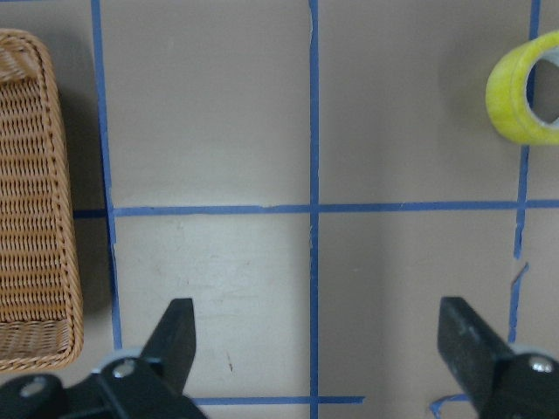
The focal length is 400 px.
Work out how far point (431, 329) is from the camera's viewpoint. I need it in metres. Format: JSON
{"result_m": 0.476}
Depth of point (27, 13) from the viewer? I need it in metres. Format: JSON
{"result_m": 0.449}
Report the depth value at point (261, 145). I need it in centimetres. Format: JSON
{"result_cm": 46.0}
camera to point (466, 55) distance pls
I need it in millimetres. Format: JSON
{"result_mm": 456}
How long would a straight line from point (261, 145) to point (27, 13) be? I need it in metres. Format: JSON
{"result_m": 0.300}
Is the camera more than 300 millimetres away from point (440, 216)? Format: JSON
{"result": true}
